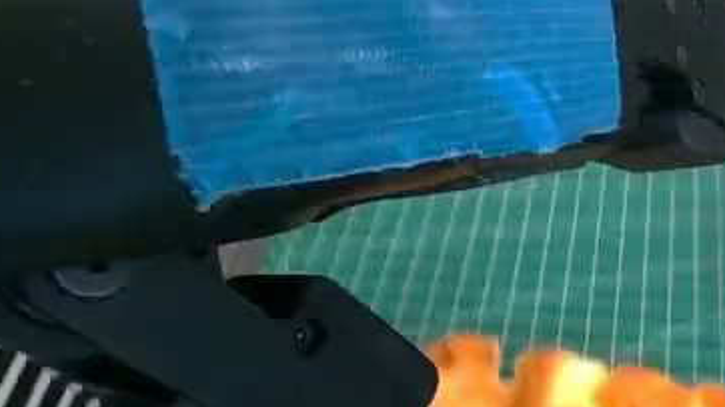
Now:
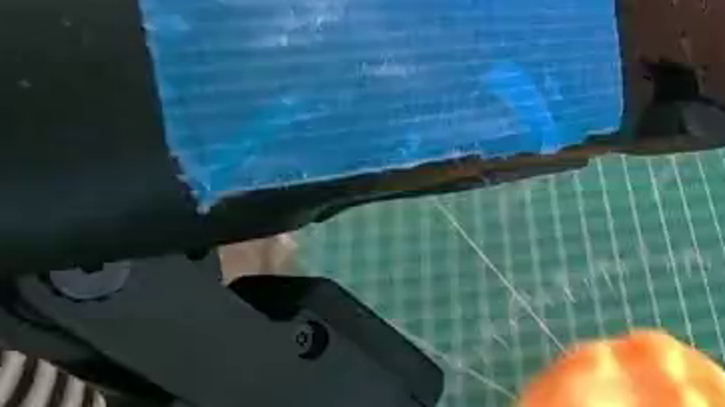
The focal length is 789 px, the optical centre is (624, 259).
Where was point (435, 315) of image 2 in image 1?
out of view
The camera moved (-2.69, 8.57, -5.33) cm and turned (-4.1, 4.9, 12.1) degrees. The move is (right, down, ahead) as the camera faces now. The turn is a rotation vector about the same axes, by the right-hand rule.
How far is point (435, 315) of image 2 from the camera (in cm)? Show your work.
Match in image 1: out of view, so can't triangulate
Depth by eye ≈ 26.7 cm
